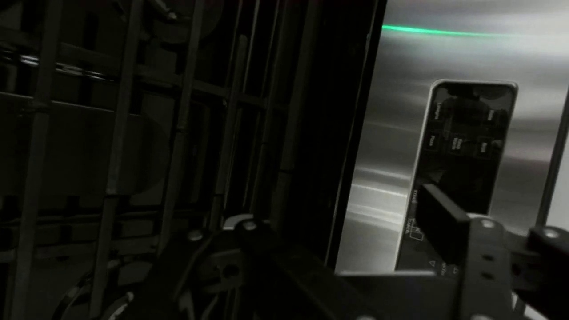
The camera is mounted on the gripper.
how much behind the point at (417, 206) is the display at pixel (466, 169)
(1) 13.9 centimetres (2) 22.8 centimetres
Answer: 1
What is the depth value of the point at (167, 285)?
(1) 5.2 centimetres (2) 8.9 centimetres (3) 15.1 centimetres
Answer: 2
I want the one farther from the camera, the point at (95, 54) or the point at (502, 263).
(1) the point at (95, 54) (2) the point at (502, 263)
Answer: 1
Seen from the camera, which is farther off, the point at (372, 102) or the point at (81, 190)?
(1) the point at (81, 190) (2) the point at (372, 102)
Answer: 2
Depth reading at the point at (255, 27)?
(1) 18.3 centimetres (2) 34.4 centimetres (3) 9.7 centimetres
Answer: 2
